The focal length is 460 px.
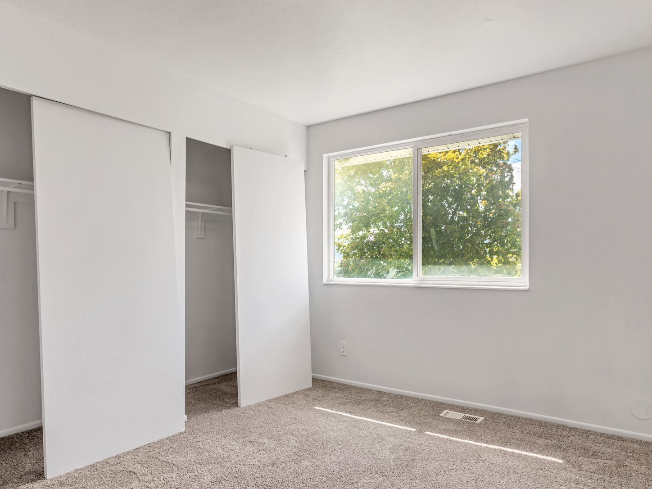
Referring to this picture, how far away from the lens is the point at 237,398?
3.71 meters

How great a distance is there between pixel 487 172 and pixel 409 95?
87 centimetres

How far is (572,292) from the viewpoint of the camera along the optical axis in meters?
3.05

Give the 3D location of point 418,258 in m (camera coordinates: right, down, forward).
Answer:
(0.79, 0.12, 3.88)

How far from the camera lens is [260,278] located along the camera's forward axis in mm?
3821

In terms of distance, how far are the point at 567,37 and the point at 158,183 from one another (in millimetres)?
2695

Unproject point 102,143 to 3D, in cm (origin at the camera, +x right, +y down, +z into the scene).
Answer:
(-135, -60, 283)

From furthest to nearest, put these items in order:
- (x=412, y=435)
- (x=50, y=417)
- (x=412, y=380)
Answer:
(x=412, y=380), (x=412, y=435), (x=50, y=417)

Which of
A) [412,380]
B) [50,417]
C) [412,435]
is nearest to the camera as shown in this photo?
[50,417]

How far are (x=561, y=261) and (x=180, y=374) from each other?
8.91 feet

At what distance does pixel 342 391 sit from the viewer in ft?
13.0

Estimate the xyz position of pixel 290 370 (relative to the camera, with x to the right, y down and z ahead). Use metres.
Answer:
(-0.31, 1.11, 3.98)

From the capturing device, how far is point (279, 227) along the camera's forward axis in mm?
4042

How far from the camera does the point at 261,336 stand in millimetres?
3780

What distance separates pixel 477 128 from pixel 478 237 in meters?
0.84

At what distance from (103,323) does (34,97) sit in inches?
51.1

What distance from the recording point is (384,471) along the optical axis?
2.43m

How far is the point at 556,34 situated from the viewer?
271 centimetres

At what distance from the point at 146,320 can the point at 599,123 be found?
3.20 m

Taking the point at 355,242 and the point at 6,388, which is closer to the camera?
the point at 6,388

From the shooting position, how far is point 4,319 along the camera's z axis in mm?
3019

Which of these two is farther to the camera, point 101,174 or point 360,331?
point 360,331
